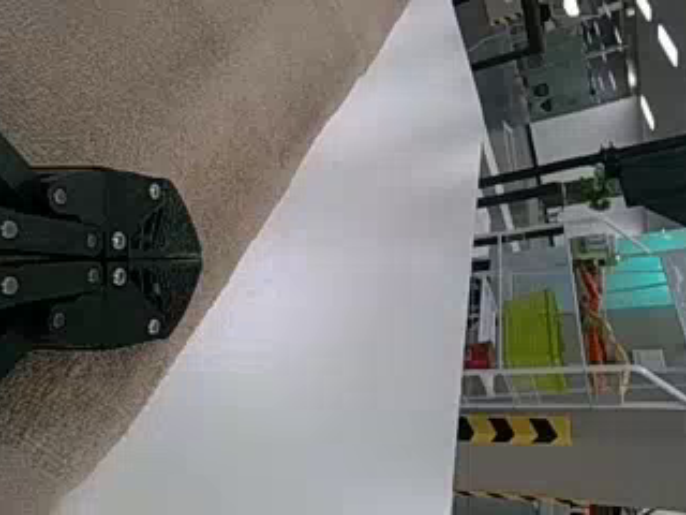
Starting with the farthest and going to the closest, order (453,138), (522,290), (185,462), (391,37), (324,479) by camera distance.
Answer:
(522,290)
(453,138)
(391,37)
(324,479)
(185,462)

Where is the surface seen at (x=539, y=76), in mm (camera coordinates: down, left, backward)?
(-4566, -4944, -11501)

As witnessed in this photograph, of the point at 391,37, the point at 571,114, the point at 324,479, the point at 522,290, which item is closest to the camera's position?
the point at 324,479

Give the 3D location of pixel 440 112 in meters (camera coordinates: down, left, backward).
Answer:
(-0.243, -0.164, -0.774)

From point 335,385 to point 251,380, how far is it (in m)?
0.098

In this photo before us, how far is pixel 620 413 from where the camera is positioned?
6.529ft

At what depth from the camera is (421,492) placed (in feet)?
1.515

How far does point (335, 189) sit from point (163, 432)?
0.847 feet

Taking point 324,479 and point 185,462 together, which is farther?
point 324,479

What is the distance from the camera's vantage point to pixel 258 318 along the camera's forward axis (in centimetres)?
30.3

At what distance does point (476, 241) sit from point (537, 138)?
10.952 m

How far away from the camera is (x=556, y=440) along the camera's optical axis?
2069 mm

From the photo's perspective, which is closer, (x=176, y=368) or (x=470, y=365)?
(x=176, y=368)

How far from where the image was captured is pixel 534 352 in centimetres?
162.0

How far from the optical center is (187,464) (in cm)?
23.6

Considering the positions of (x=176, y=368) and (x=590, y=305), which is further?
(x=590, y=305)

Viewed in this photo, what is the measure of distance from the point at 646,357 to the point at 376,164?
219.1 centimetres

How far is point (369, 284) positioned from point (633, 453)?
85.98 inches

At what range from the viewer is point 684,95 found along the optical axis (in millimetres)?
6940

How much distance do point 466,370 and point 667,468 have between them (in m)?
1.193

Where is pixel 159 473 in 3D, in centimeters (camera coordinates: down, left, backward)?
(10.2, 8.7, -22.3)

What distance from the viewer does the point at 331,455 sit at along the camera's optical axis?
1.132 ft

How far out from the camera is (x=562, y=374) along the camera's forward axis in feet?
5.306
